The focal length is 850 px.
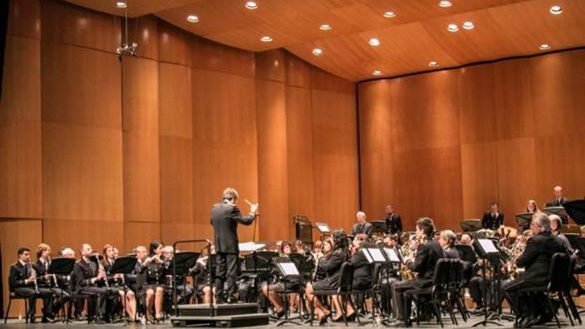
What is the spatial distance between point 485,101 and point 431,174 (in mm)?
2456

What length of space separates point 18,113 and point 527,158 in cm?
1247

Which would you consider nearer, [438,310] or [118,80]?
[438,310]

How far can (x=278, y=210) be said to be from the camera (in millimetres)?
21281

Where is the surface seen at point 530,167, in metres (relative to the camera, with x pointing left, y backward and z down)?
(-6.05, -21.47, 0.08)

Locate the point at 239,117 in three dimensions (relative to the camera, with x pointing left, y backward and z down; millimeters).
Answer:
(1286, -20578, -1148)

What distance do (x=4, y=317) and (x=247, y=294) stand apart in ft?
15.1

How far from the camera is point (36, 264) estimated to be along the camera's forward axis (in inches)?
586

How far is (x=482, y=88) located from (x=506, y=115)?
39.2 inches

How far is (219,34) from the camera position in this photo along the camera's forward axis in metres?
19.5

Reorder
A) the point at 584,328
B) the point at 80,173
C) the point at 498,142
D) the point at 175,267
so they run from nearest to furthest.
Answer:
the point at 584,328 → the point at 175,267 → the point at 80,173 → the point at 498,142

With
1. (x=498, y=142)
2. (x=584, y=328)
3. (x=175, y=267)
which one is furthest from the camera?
(x=498, y=142)

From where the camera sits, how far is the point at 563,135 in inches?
829

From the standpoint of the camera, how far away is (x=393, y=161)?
23.7 meters

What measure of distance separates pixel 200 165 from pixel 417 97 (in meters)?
6.98

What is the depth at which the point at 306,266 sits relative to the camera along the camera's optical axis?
534 inches

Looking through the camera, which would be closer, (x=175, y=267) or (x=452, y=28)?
(x=175, y=267)

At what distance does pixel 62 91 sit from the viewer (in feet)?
55.2

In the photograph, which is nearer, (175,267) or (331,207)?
(175,267)

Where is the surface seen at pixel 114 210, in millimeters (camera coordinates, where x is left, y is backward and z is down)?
(3679, -17500, 949)

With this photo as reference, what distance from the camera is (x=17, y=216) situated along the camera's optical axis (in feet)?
52.1

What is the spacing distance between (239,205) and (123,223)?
3.49m

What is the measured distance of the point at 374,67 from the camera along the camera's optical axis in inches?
899
